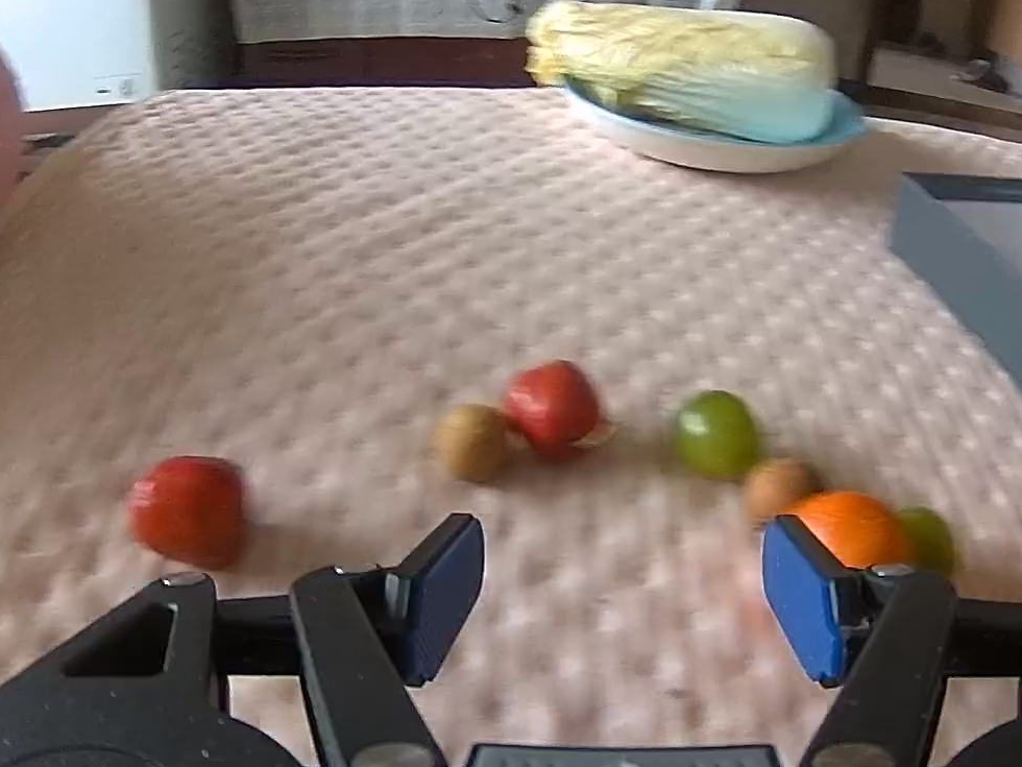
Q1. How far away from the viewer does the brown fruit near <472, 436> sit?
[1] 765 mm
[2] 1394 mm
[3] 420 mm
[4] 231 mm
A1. [4]

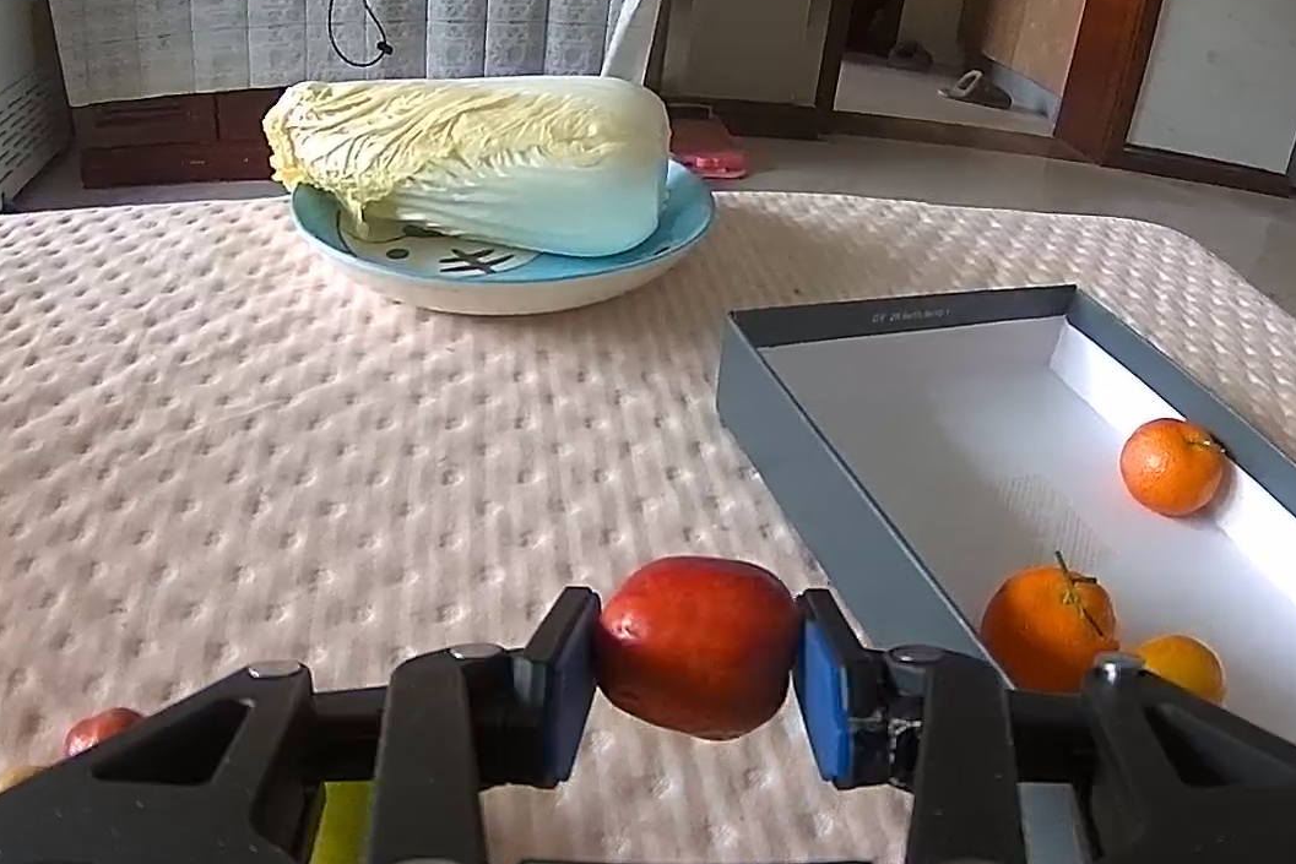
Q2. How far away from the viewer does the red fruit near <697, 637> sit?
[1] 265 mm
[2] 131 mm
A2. [2]

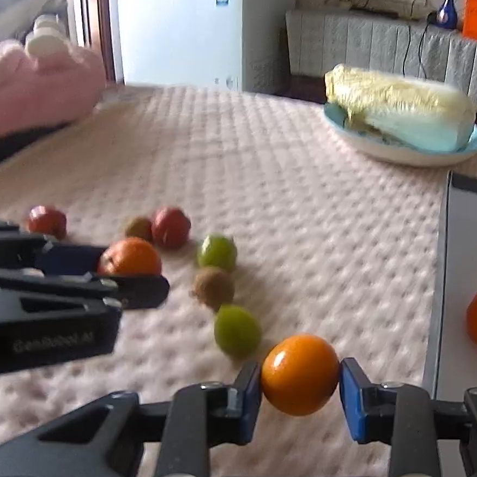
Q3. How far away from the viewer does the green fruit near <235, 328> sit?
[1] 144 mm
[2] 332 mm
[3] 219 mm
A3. [3]

